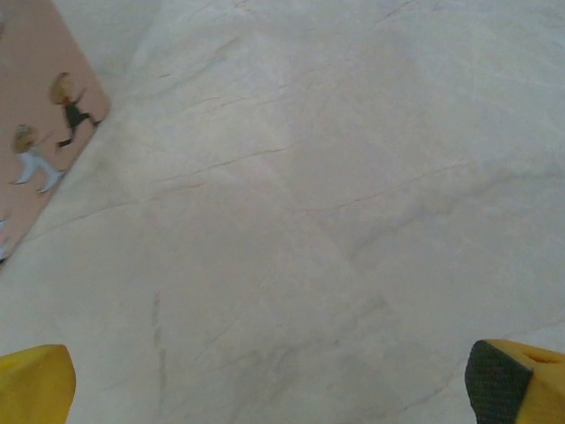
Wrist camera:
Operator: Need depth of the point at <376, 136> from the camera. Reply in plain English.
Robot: The camera is separated from the point at <376, 136> by 19.2 centimeters.
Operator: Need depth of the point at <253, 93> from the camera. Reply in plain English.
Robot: The camera is separated from the point at <253, 93> by 19.7 centimeters.
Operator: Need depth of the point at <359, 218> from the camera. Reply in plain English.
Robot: The camera is separated from the point at <359, 218> by 17.7 centimeters.
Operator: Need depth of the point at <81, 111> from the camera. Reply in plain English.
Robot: The camera is separated from the point at <81, 111> by 16.9 centimeters.
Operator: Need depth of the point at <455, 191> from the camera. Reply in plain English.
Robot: The camera is separated from the point at <455, 191> by 18.4 centimeters.
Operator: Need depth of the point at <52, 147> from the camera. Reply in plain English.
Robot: The camera is separated from the point at <52, 147> by 15.9 centimeters.
